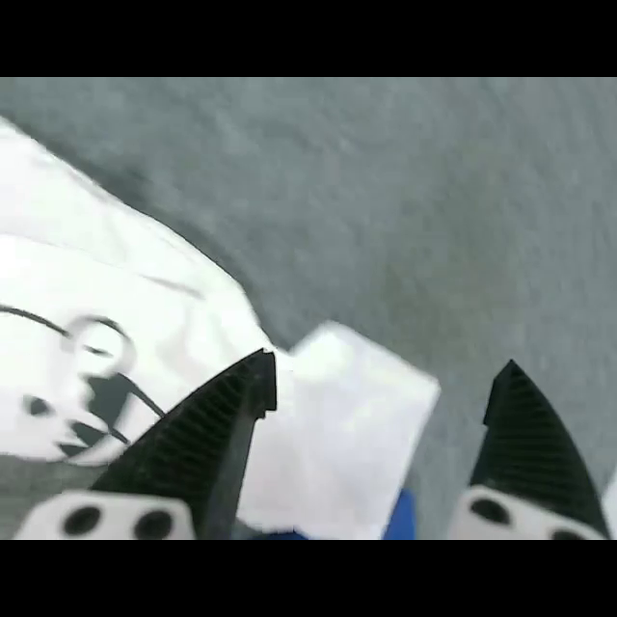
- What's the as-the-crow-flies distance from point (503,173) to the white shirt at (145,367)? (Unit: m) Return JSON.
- {"estimate_m": 0.243}
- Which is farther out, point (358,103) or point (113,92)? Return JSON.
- {"estimate": "point (358,103)"}
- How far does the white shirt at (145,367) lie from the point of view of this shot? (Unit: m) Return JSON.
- {"estimate_m": 0.231}
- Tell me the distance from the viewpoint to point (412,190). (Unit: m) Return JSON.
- {"estimate_m": 0.257}
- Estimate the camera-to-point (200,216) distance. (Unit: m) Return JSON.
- {"estimate_m": 0.224}
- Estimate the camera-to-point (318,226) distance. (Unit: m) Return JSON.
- {"estimate_m": 0.244}
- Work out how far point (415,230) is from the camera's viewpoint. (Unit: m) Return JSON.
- {"estimate_m": 0.265}
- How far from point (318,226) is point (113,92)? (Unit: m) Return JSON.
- {"estimate_m": 0.118}
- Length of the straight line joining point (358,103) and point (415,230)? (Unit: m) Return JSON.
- {"estimate_m": 0.080}
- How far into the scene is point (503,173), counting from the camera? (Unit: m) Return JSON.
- {"estimate_m": 0.276}
